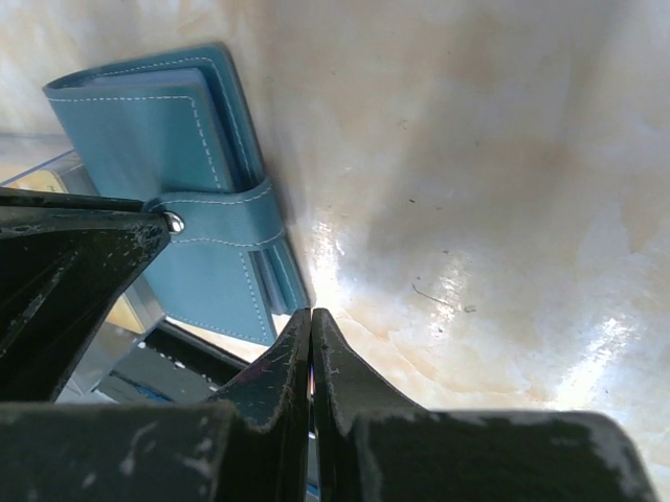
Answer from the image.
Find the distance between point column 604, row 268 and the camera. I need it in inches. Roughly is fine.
It's roughly 4 inches from the lens.
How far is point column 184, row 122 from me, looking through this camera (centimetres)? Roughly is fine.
Point column 184, row 122 sits about 13 centimetres away.
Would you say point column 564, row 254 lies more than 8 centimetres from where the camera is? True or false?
true
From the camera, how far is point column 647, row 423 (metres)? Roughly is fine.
About 0.13 metres from the camera.
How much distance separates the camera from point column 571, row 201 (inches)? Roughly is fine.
It's about 4 inches away.
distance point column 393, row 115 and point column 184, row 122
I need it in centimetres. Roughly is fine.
It comes to 6 centimetres.
